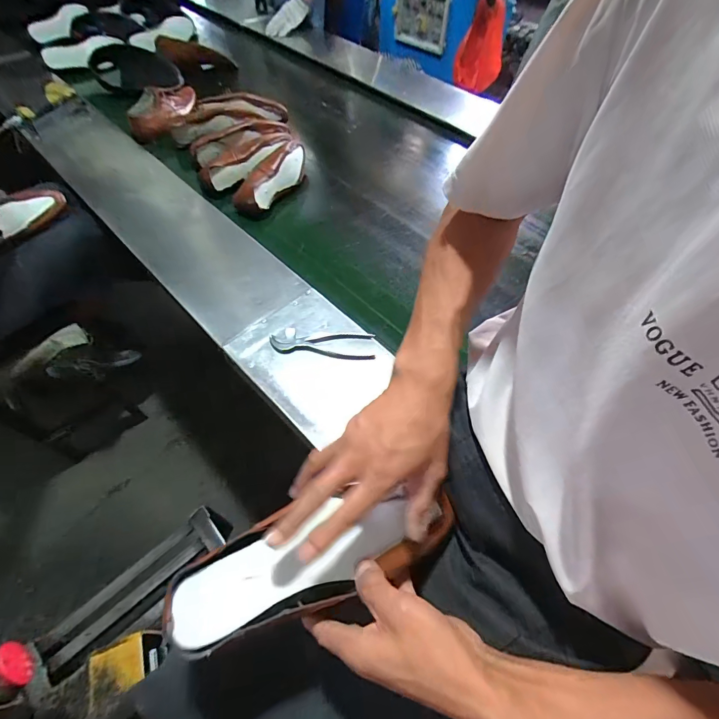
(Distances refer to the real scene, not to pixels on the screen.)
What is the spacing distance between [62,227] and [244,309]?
55.8 cm

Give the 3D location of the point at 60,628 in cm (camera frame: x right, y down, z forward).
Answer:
(-67.9, 61.0, 88.6)

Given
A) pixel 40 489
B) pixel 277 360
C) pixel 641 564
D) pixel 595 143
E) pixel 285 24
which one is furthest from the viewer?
pixel 285 24

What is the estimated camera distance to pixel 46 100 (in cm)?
112.3

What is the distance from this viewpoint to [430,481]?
351 mm

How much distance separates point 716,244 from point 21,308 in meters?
1.349

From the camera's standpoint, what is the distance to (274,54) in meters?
1.517

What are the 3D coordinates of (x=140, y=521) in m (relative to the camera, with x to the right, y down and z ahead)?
(-0.697, 0.516, 1.239)

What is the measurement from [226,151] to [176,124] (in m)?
0.212

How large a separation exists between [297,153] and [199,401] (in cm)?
92.5

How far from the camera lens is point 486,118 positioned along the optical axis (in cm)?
136.7

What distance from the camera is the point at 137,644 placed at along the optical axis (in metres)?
0.731

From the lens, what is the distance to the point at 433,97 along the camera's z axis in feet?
4.257

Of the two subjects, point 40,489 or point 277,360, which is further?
point 40,489

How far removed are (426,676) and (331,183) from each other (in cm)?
110.4

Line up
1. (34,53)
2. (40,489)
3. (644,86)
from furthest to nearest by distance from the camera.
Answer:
1. (34,53)
2. (40,489)
3. (644,86)

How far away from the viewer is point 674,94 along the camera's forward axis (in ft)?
0.632

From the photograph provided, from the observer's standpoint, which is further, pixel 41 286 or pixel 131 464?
pixel 131 464

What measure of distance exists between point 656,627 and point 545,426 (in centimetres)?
15.6

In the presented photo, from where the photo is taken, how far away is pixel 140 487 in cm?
126.1

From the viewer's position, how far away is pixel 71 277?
101.9cm

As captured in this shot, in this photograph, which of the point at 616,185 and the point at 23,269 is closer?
the point at 616,185

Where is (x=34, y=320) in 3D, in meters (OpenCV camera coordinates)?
(-0.878, -0.106, 1.053)
